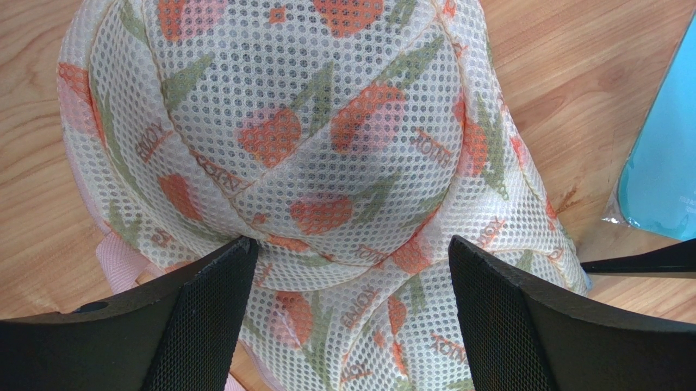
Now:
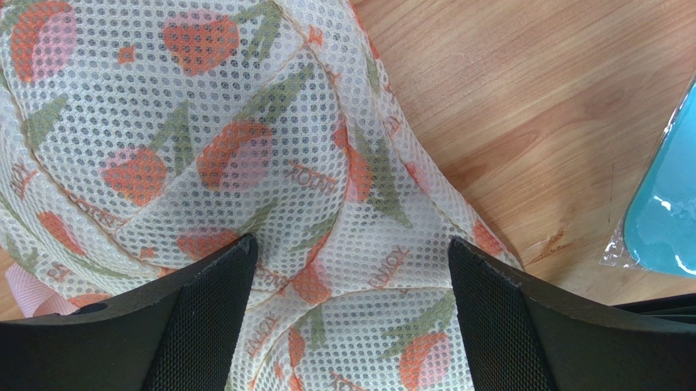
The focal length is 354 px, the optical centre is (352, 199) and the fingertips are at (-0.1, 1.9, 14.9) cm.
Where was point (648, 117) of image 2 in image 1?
[639, 93]
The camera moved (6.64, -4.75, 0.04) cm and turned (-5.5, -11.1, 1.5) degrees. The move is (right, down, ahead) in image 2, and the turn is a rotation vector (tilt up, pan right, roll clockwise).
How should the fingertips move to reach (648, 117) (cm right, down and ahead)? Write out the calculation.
Match in image 1: (639, 93)
Lens distortion: small
Corrected for the turn = (639, 93) rotated by (5.5, 11.1, -1.5) degrees = (788, 16)
Shift in x = 788 - 648 = 140 px
Pixels from centre = 788 - 352 = 436 px
Depth = (focal length × move right - pixels from centre × move ahead) / shift = (354 × 6.64 - 436 × 0.04) / 140 = (2350.56 - 17.44) / 140 = 2333.12 / 140 = 16.7 cm
Right of the camera ≈ 14.2 cm
Down from the camera ≈ -3.9 cm
From the fingertips = (right, down, depth) - fingertips = (14.2, -3.9, 16.7) - (-0.1, 1.9, 14.9) = (14.3, -5.8, 1.8) cm
Would the fingertips close on that exact spot? no
